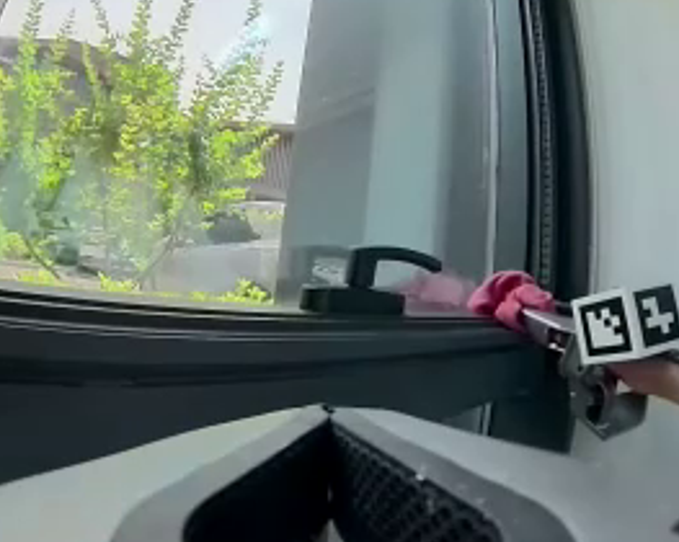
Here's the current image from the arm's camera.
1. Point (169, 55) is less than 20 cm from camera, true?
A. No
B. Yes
A
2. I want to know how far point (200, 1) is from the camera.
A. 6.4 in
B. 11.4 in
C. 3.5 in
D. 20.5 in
B
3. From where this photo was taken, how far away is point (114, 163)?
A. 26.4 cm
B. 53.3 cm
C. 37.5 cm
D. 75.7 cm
A
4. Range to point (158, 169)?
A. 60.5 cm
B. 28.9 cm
B
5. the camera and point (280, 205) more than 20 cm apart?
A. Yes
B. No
A
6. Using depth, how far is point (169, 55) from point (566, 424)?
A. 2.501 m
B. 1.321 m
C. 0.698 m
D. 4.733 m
C
